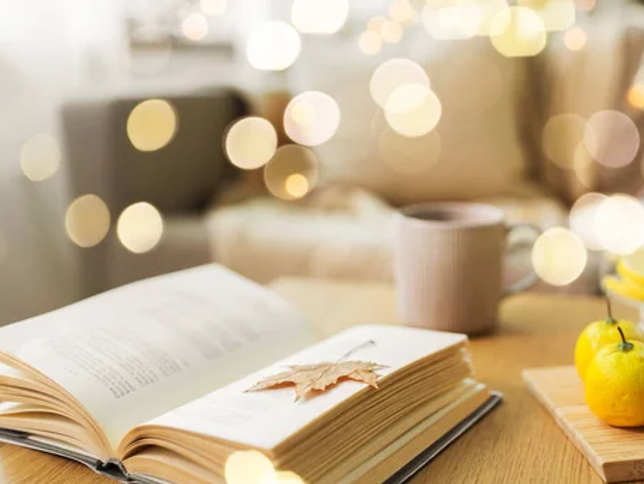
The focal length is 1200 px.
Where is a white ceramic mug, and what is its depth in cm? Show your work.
Position in the image: (454, 265)
Edge pixels: (406, 325), (499, 209)
Size in pixels = sqrt((499 - 406)^2 + (325 - 209)^2) = 149 px
Actual size: about 12.7 cm
Distance = focal length * actual size / size in pixels = 1200 * 12.7 / 149 = 102.3 cm
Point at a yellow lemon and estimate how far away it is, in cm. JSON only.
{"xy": [627, 384], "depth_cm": 79.6}
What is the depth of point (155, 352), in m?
0.862
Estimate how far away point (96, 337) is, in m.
0.854
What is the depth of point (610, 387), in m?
0.802
